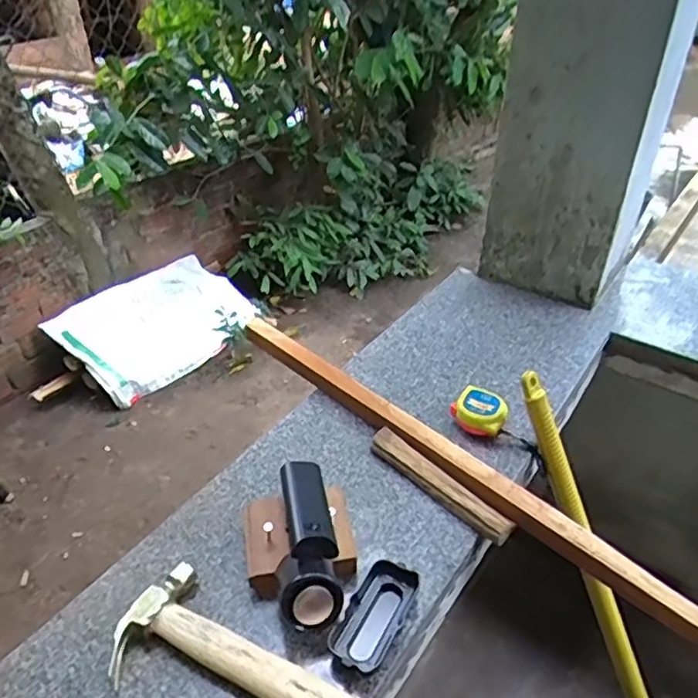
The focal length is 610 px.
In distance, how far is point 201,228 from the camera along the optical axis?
280.0 centimetres

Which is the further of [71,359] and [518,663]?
[71,359]

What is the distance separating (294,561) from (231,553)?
117 millimetres

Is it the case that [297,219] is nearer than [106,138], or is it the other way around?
[106,138]

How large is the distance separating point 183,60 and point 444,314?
5.700 ft

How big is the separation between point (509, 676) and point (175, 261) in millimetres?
2162

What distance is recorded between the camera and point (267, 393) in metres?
2.385

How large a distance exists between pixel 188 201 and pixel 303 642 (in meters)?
2.402

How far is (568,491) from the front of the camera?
77.7 centimetres

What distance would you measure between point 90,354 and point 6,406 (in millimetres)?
398

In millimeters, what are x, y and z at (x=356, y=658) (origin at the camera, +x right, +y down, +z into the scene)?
(7, 286, 561)

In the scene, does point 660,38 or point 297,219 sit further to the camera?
point 297,219

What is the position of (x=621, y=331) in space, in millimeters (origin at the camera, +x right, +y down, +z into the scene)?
(447, -28, 991)

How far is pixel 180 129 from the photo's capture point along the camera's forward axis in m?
2.379

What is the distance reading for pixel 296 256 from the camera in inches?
108.86

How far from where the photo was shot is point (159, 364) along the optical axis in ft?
7.935

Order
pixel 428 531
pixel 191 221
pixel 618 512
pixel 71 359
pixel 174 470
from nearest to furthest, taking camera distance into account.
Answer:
pixel 428 531, pixel 618 512, pixel 174 470, pixel 71 359, pixel 191 221

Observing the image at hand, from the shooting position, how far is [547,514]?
65.2cm

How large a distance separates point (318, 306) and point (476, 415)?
2139 mm

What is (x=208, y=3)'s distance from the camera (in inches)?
96.14

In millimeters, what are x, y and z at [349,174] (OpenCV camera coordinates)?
(2, -767, 2656)

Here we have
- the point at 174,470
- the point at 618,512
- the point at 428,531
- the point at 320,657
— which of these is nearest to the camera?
the point at 320,657

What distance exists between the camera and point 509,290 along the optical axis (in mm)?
1060
